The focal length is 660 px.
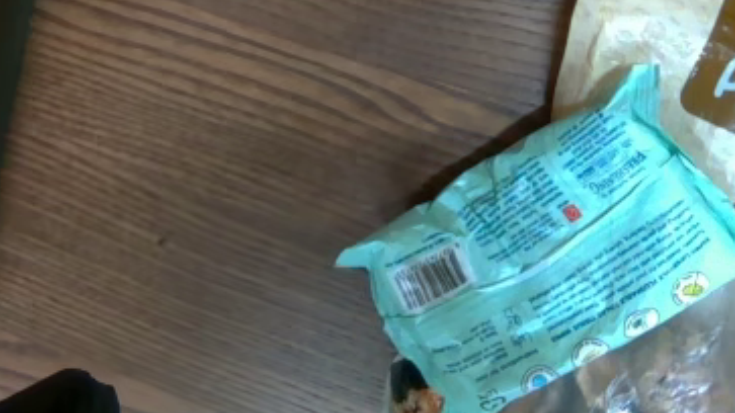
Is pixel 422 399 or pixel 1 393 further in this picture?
pixel 1 393

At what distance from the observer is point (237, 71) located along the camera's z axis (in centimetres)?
26.8

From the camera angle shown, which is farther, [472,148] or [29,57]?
[29,57]

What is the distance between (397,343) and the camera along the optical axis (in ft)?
0.769

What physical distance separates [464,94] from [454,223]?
0.056m

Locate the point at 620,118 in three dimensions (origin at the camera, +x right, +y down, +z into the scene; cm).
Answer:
(7.8, -2.7, 19.6)

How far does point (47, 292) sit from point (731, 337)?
278mm

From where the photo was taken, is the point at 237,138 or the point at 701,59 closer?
the point at 701,59

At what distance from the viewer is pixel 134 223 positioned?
0.290m

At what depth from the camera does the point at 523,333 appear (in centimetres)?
22.0

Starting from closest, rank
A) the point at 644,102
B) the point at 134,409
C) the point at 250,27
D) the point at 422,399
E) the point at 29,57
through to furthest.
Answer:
1. the point at 644,102
2. the point at 422,399
3. the point at 250,27
4. the point at 29,57
5. the point at 134,409

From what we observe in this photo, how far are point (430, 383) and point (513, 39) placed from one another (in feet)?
0.431

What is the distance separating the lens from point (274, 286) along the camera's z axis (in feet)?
0.926

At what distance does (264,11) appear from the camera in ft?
0.857

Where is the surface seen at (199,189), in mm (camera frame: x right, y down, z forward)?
(-69, -7, 281)

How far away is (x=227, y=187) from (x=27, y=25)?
10.7 centimetres

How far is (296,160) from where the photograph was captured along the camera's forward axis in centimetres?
27.0

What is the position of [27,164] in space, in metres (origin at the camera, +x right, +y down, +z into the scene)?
(-0.146, -0.018, 0.294)

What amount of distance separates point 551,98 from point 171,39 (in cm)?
15.4

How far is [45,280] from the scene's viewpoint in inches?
11.94

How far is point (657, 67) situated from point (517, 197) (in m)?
0.062

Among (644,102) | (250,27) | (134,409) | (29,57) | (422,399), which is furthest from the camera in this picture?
(134,409)

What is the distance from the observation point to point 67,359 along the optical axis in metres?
0.309
